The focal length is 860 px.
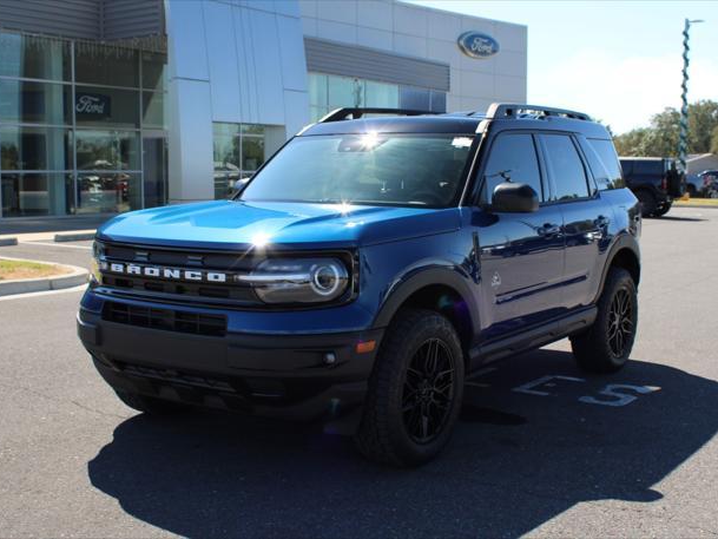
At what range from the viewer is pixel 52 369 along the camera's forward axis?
6724 mm

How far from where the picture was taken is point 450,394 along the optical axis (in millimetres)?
4675

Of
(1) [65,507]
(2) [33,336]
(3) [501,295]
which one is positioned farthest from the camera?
(2) [33,336]

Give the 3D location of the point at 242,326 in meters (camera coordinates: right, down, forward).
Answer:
(-0.54, 0.26, 3.97)

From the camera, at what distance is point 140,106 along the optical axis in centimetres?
2693

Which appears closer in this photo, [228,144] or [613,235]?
[613,235]

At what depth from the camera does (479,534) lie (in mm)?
3732

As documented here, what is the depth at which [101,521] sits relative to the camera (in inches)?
151

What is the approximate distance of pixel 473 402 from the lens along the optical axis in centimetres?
589

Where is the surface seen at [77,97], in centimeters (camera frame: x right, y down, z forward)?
(-820, -501, 2510)

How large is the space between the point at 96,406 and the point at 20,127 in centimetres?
2005

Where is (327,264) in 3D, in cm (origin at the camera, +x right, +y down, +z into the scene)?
(-15, -2, 402)

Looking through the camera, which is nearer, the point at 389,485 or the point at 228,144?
the point at 389,485

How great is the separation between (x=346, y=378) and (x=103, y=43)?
23.6 metres

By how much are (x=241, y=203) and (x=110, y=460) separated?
1743mm

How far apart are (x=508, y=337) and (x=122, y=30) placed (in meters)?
21.9

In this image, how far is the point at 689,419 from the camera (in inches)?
220

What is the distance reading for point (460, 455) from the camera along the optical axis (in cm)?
477

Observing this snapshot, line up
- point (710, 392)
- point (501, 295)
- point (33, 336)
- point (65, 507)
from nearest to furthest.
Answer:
point (65, 507) < point (501, 295) < point (710, 392) < point (33, 336)

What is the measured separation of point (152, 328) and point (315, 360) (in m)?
0.86

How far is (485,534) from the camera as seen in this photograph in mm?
3732

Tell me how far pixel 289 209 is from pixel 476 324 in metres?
1.25

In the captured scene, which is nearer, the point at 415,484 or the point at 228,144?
the point at 415,484
